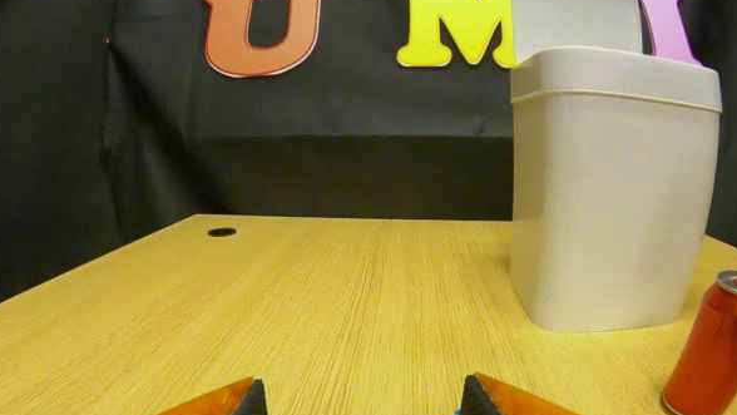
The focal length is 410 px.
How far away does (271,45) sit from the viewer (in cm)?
70.3

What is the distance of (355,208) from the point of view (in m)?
0.724

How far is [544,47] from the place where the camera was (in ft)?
1.324

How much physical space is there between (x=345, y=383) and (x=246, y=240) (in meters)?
0.382

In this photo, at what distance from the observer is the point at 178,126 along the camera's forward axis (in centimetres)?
71.6

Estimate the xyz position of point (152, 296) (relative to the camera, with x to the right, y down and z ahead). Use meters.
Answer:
(-0.233, 0.107, 0.377)

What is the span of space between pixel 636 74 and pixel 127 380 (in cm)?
46.1

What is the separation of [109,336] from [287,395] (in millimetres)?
184

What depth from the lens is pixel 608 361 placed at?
260 mm

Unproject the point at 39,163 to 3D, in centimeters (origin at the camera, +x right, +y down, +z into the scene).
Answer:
(-62.1, -10.2, 56.4)

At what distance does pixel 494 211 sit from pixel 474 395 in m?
0.596

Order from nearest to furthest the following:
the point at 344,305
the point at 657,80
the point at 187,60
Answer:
the point at 657,80 → the point at 344,305 → the point at 187,60

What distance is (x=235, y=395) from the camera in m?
0.124

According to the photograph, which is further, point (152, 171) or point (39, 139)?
point (152, 171)

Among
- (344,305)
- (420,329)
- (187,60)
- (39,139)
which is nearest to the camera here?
(420,329)

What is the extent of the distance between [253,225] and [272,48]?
38.6cm

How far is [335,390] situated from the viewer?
0.249m

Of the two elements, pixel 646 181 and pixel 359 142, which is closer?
pixel 646 181

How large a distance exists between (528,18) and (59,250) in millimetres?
902

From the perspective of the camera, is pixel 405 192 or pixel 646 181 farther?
pixel 405 192

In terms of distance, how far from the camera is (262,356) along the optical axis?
28.6 cm

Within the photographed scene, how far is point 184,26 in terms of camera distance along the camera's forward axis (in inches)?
27.12

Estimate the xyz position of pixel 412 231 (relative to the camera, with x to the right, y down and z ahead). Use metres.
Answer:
(0.072, 0.043, 0.640)
